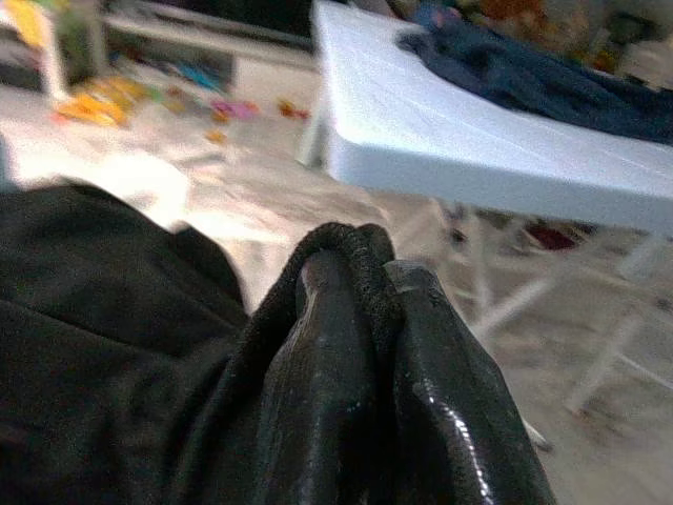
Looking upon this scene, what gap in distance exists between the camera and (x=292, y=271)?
0.331 ft

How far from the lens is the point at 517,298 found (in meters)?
0.787

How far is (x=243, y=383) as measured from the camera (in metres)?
0.102

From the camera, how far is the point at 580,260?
29.16 inches

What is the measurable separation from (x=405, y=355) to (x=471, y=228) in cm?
71.6

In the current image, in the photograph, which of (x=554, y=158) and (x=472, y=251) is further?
(x=472, y=251)

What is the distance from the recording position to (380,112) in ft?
1.355

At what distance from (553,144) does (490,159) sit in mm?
133

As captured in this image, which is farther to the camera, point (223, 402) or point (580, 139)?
point (580, 139)

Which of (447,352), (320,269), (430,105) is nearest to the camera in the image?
(447,352)

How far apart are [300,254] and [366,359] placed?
0.045 metres

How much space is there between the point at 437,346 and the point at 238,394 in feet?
0.196

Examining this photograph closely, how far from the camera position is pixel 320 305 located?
0.070 meters

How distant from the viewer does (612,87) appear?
0.583 m

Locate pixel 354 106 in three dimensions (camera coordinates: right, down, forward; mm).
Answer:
(15, -142, 414)

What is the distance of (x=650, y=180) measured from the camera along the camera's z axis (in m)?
0.442

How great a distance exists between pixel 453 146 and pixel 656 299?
99.1cm

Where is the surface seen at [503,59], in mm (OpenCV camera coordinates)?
(208, -244, 535)

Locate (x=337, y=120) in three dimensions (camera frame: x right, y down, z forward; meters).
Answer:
(-0.002, -0.119, 0.385)

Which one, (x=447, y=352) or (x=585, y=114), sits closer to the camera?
(x=447, y=352)

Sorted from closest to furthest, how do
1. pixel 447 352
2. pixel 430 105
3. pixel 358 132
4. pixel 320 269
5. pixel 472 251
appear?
pixel 447 352 < pixel 320 269 < pixel 358 132 < pixel 430 105 < pixel 472 251

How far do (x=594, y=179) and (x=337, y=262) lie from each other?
40.9 centimetres

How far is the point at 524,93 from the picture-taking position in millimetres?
531
